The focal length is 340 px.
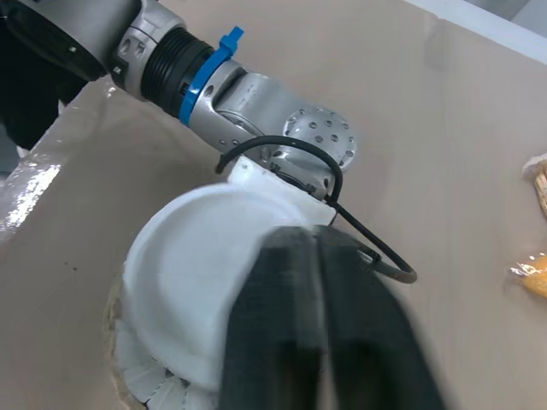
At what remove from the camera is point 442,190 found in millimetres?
358

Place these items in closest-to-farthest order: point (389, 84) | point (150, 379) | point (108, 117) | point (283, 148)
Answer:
point (150, 379) → point (283, 148) → point (108, 117) → point (389, 84)

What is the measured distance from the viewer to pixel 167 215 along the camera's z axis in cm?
9.7

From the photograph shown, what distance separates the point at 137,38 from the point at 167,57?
0.073 feet

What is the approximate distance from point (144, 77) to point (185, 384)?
197 mm

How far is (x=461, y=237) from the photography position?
1.095ft

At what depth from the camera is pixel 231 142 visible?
224 mm

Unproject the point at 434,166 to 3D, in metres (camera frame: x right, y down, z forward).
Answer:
(0.179, -0.046, 0.373)

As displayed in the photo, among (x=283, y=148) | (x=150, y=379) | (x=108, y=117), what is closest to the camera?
(x=150, y=379)

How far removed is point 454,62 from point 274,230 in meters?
0.528

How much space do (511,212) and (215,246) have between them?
394mm

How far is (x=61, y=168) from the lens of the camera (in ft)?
0.816

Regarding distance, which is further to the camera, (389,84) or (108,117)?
(389,84)

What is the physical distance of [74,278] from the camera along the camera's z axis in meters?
0.215

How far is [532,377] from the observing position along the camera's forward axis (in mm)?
281

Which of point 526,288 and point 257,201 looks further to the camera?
point 526,288

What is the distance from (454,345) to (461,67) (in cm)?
41.6

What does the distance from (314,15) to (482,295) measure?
39.3 cm

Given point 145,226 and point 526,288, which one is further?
point 526,288

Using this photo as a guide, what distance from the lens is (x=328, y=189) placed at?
0.708 feet

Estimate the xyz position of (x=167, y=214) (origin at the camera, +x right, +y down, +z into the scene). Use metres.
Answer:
(-0.032, 0.002, 0.097)

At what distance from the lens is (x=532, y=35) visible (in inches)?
24.39

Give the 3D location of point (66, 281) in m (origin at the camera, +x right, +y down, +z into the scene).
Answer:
(-0.135, 0.048, 0.212)
